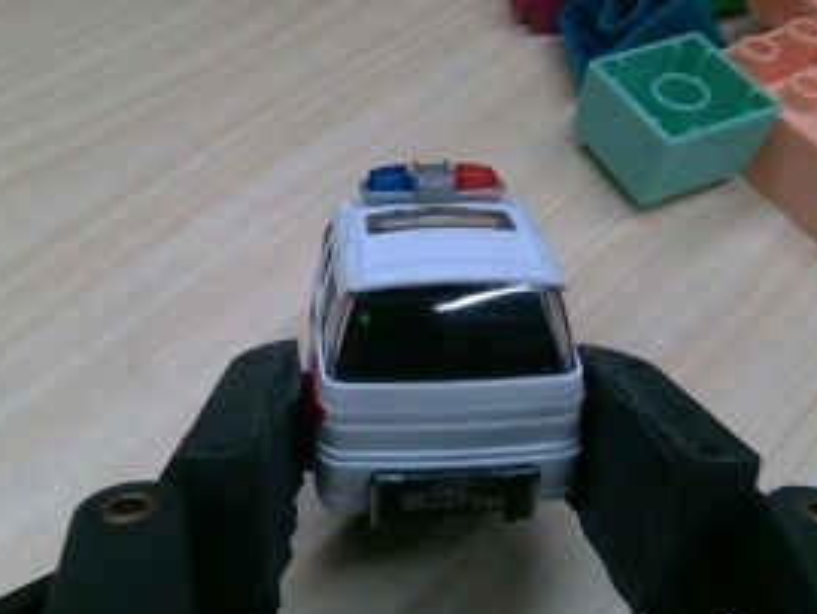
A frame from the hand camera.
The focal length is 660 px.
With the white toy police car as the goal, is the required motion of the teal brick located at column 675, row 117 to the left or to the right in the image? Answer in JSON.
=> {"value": "left"}
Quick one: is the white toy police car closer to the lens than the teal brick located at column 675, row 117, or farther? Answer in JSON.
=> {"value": "closer"}
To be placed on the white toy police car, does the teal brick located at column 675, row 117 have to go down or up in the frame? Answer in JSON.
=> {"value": "down"}
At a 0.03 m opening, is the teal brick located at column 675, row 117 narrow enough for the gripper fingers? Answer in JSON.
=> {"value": false}
